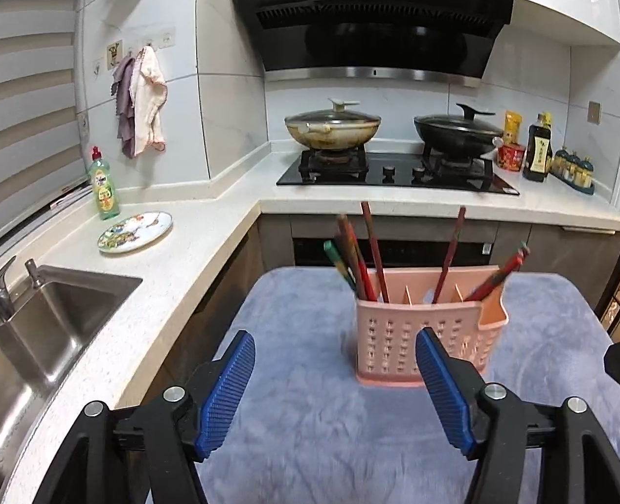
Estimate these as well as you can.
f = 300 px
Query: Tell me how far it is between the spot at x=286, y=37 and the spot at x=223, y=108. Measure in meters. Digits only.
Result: 0.410
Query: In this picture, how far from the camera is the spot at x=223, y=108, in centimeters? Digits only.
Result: 82.2
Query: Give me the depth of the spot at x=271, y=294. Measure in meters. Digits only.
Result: 0.558
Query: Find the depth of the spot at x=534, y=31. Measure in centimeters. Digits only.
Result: 78.4
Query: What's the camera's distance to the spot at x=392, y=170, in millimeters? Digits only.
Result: 850
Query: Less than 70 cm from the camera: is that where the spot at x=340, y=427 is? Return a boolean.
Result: true
